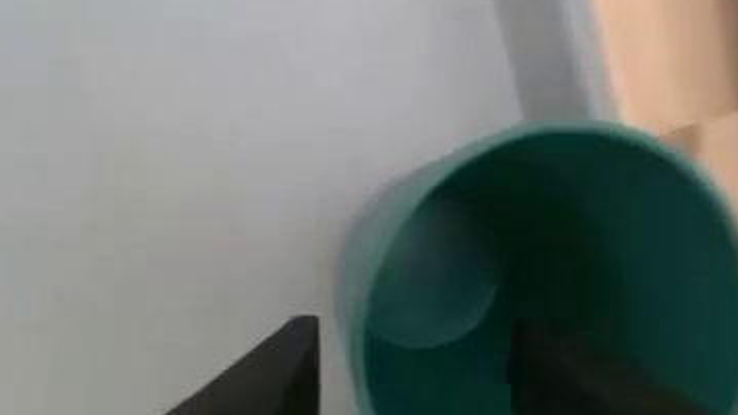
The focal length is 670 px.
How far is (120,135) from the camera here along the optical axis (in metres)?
0.201

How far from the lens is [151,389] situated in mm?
203

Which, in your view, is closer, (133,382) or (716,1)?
(133,382)

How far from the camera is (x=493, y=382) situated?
7.04 inches

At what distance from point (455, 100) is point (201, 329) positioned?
4.29 inches

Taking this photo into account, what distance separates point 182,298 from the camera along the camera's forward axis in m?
0.205

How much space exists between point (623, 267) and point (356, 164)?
0.092 m

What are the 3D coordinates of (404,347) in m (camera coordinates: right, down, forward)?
(0.011, 0.043, 0.205)

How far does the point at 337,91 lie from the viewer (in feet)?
0.696

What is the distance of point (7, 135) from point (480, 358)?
15.4cm

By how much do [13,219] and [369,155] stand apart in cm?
10.9

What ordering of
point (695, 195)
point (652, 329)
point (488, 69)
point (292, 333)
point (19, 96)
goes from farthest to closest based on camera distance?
point (488, 69) > point (19, 96) > point (652, 329) > point (695, 195) > point (292, 333)

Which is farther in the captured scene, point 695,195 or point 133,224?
point 133,224

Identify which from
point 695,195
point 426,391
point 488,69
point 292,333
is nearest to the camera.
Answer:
point 292,333

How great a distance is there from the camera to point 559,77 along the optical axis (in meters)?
0.219

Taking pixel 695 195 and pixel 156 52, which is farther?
pixel 156 52

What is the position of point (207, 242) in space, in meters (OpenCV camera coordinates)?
(-0.050, 0.011, 0.206)

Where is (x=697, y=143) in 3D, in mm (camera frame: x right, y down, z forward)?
(115, -22, 239)

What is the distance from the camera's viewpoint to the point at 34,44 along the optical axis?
0.198m

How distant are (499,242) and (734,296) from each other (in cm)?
8.7

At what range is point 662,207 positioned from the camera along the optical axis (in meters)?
0.131

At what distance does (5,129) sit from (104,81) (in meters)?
0.032

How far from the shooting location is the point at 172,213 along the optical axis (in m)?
0.203
